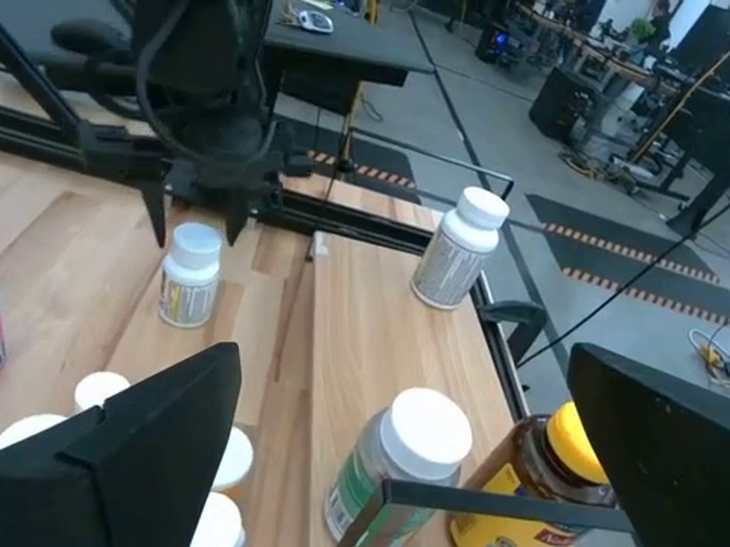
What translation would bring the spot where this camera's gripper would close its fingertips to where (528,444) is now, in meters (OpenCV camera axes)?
(0.091, 0.087, 0.196)

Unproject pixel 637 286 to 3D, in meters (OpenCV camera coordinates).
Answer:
(1.611, 0.077, 2.907)

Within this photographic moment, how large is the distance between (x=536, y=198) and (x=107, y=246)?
3292 millimetres

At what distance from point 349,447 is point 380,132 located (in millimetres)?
3207

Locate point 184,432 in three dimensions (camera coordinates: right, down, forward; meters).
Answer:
(-0.029, 0.026, 0.080)

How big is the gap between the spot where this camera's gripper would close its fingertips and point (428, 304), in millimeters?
461

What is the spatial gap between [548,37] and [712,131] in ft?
7.772

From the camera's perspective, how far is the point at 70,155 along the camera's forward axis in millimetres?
602

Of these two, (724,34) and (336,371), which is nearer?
(336,371)

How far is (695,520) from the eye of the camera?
0.237 feet

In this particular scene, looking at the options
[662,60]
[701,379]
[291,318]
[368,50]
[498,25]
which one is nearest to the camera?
[291,318]

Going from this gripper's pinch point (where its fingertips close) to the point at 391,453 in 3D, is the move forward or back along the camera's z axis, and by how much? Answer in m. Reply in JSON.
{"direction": "forward", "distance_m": 0.166}

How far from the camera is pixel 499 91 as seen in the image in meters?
5.275

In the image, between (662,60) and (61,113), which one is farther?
(662,60)

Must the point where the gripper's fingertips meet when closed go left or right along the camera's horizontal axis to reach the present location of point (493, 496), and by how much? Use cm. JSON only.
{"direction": "right", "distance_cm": 5.0}

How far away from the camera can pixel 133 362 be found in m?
0.432

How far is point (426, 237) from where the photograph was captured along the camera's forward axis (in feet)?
2.425

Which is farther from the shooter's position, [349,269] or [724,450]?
[349,269]

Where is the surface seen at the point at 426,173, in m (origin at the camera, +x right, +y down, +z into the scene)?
(0.391, -0.632, 3.154)

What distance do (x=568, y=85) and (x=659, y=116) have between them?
0.872m

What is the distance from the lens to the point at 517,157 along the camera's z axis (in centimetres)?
403.1

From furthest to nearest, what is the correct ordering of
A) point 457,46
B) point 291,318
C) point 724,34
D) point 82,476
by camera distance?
point 457,46 → point 724,34 → point 291,318 → point 82,476

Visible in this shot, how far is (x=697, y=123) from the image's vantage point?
3.742m

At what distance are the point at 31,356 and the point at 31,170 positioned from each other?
0.942ft

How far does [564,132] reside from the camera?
4.654 m

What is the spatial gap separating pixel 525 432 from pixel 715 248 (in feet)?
14.665

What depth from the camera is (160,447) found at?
2.85 inches
